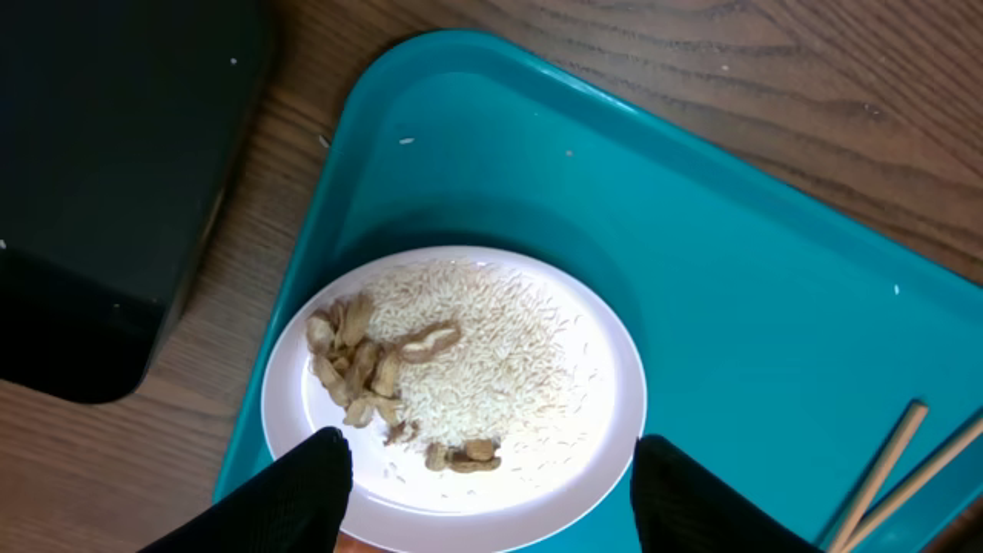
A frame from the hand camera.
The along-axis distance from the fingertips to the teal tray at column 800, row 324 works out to 0.149 m.
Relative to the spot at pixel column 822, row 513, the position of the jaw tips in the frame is higher.
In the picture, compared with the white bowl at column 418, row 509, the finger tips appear higher.
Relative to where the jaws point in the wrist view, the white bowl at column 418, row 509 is 0.171 m down.
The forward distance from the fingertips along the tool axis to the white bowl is 0.126 m.
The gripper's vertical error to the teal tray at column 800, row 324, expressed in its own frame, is 0.062 m down.
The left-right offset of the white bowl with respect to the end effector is 0.042 m left.
